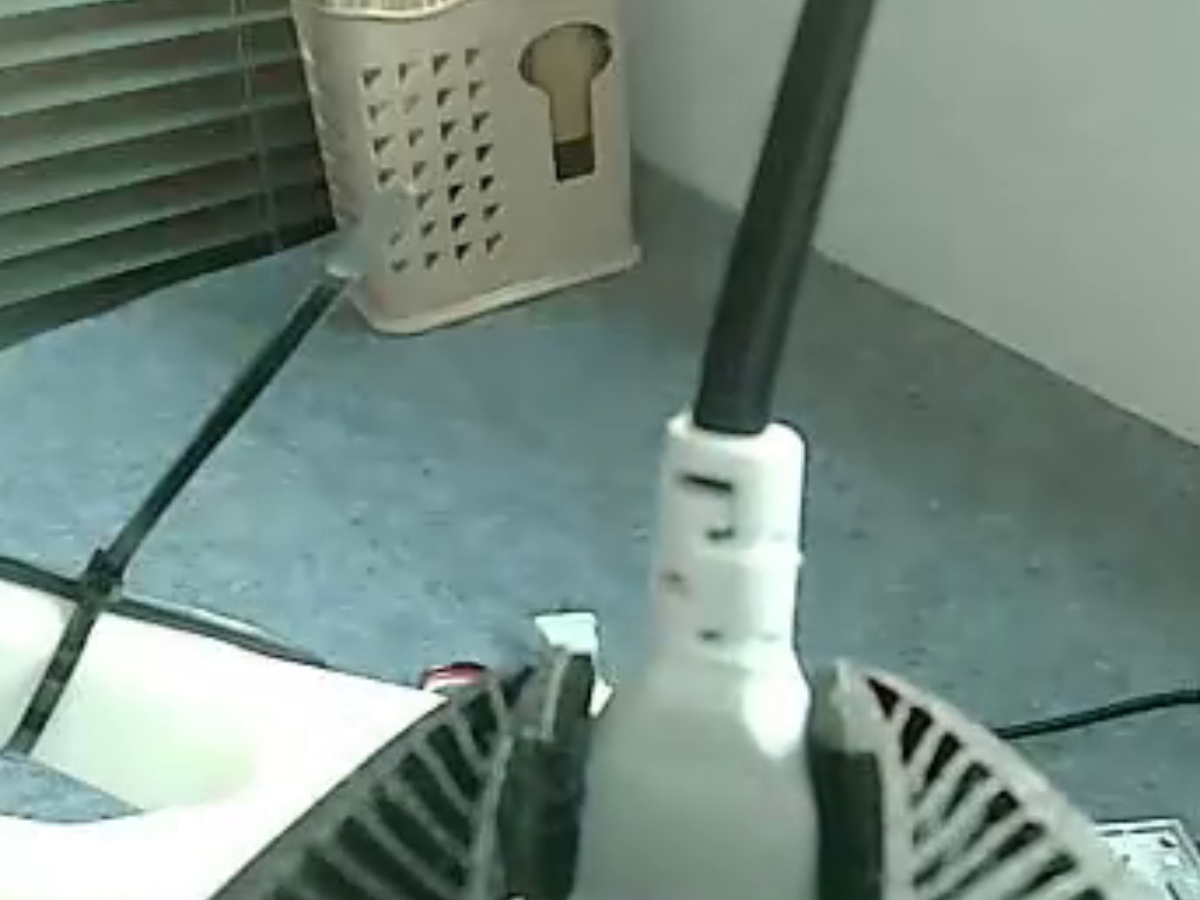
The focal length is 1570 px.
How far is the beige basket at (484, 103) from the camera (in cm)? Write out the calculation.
Real span ≈ 14.4 cm
Edges: (322, 152), (629, 130)
Span in pixels = sqrt((629 - 322)^2 + (152 - 130)^2) = 308 px
Depth = focal length * real span / span in pixels = 1570 * 14.4 / 308 = 73.4 cm
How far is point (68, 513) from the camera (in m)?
0.620
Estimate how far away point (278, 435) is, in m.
0.658
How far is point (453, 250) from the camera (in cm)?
73.7
